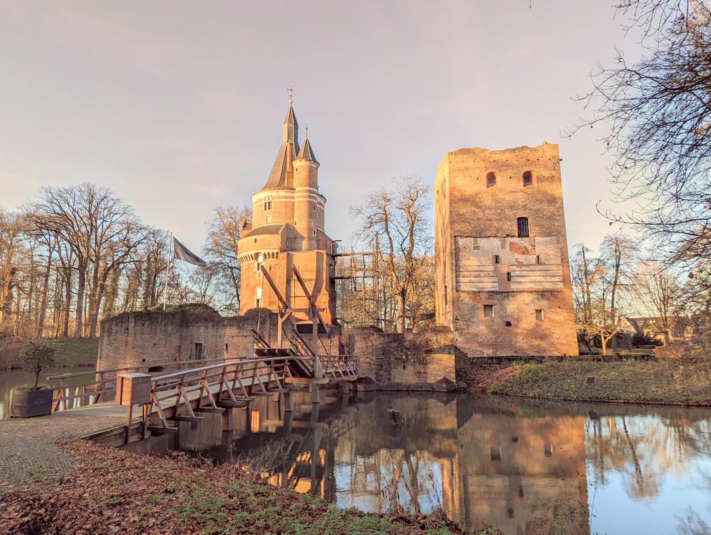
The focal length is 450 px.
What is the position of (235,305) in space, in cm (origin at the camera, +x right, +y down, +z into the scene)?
(-1070, 343, 4034)

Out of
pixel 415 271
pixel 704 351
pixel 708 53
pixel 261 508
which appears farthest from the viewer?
pixel 415 271

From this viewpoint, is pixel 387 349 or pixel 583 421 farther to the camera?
pixel 387 349

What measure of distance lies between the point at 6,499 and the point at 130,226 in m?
31.0

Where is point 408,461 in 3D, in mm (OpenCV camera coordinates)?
(1114, 4095, 9516)

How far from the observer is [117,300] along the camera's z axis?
3728 centimetres

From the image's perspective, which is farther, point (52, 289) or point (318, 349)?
point (52, 289)

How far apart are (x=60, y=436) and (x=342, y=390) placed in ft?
47.9

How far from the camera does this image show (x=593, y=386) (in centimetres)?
1830

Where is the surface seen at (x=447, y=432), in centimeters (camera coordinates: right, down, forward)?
(253, 453, 1239)

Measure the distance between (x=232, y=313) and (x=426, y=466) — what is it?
34215 millimetres

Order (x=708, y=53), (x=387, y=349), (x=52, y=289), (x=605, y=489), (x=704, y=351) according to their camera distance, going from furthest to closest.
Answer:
(x=52, y=289) > (x=387, y=349) > (x=605, y=489) > (x=704, y=351) > (x=708, y=53)

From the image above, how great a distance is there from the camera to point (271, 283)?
13.9m

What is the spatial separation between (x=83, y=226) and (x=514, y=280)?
28.8 m

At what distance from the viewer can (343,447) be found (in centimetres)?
1079

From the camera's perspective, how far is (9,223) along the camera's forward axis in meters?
30.4

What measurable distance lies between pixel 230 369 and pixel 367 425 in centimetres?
966

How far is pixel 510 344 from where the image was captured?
2420cm

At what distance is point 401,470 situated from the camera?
8.87 m

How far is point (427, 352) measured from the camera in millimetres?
22641

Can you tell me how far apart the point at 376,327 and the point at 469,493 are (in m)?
16.0

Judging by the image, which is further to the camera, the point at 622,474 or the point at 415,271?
the point at 415,271

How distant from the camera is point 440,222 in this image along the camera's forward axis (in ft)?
99.0
